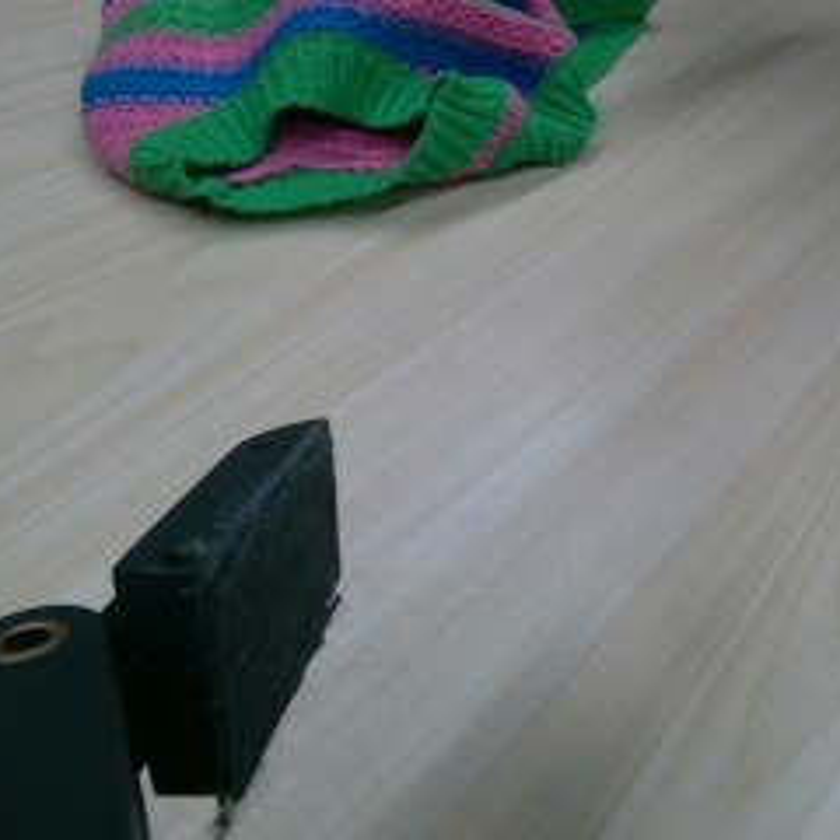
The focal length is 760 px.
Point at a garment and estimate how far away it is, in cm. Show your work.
Pixel: (334, 89)
Edge pixels: (82, 108), (593, 108)
Span in pixels = 593 - 82 = 511 px
True span ≈ 15.8 cm
Distance from the camera = focal length · true span / span in pixels = 760 · 15.8 / 511 = 23.5 cm
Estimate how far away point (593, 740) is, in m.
0.137
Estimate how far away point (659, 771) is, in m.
0.135
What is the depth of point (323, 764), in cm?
13.0
